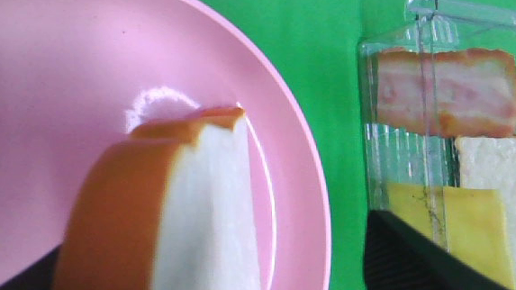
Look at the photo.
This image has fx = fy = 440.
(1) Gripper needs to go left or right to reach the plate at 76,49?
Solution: left
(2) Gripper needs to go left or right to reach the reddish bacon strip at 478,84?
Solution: right
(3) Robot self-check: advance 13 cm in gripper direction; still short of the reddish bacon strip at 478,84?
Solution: no
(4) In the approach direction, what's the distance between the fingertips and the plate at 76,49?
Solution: 65 mm
